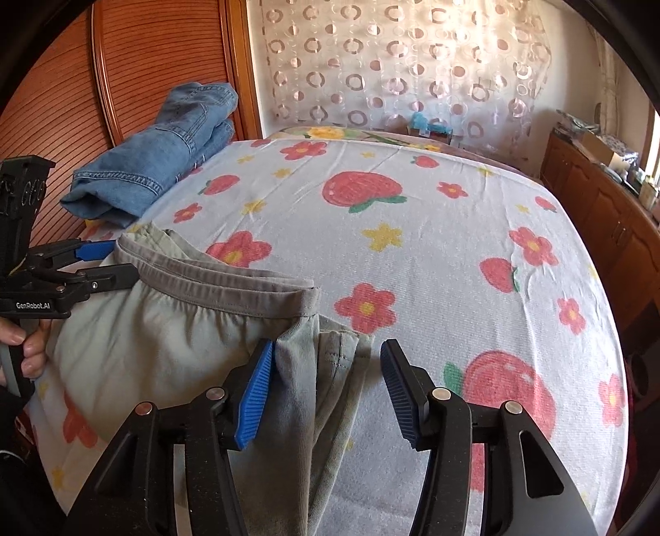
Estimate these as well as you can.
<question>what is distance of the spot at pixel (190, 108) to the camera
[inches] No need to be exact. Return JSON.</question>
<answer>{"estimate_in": 11}</answer>
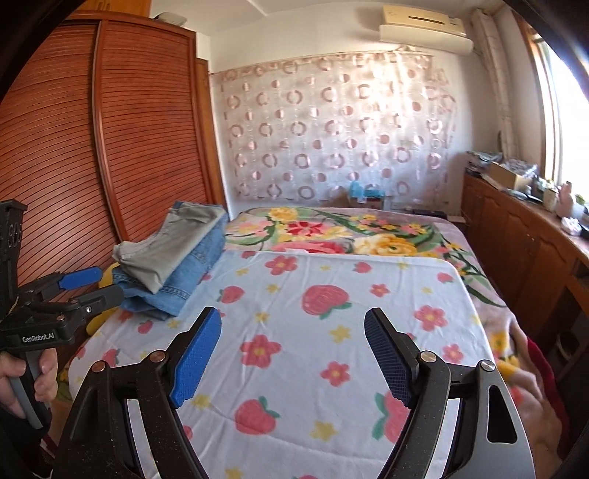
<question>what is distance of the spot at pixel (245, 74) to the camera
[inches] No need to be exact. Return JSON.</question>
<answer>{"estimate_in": 67}</answer>
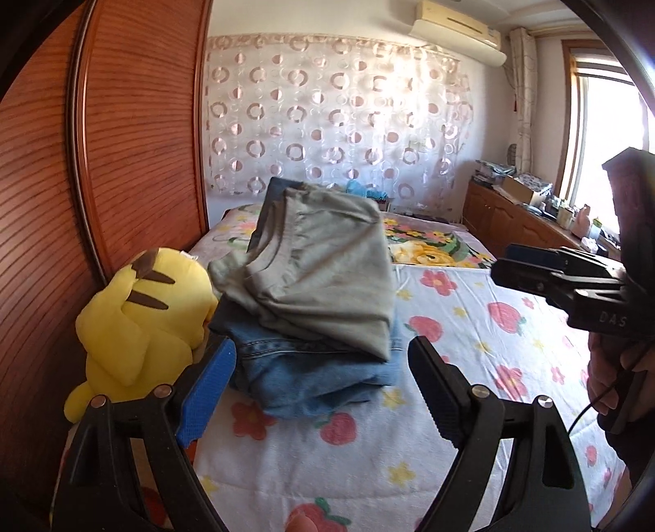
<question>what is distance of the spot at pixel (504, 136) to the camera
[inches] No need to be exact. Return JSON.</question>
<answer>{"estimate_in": 61}</answer>
